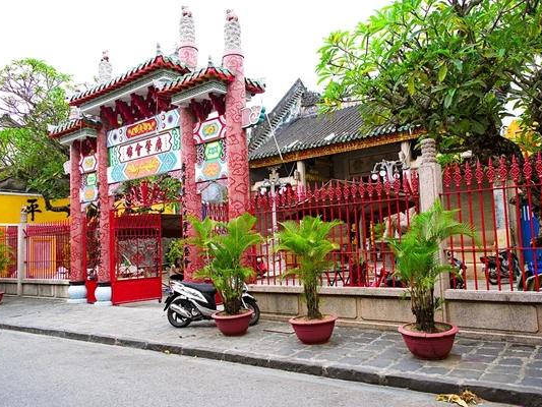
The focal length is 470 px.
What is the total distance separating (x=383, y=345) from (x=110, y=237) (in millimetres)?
7676

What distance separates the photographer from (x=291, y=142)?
59.1ft

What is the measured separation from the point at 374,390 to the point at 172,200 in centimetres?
696

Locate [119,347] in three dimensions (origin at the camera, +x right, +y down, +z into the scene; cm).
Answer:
(-234, 223, 731)

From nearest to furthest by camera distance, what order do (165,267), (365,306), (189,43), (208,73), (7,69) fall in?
(365,306)
(208,73)
(189,43)
(7,69)
(165,267)

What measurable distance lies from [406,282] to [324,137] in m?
11.4

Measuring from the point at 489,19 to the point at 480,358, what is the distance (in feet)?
14.2

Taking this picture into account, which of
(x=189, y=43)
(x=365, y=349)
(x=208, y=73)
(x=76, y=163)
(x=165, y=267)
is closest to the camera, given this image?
(x=365, y=349)

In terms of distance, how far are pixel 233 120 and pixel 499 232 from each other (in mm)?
9391

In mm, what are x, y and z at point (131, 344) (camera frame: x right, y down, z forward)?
(-2151, 2175, 7296)

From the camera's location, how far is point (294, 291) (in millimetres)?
7867

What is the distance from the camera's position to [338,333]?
22.7 feet

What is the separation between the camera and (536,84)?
5909 millimetres

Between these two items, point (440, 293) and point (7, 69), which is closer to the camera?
point (440, 293)

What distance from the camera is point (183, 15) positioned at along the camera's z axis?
1010 cm

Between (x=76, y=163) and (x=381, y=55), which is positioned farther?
(x=76, y=163)

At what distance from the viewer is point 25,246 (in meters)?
14.5

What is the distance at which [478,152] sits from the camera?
6894 millimetres

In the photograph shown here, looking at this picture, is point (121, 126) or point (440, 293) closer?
point (440, 293)

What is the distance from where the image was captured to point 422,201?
6.63 meters

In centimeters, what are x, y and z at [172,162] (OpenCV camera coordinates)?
(-210, -88, 1007)

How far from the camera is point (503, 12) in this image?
6.01 metres

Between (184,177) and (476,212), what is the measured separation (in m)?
9.38
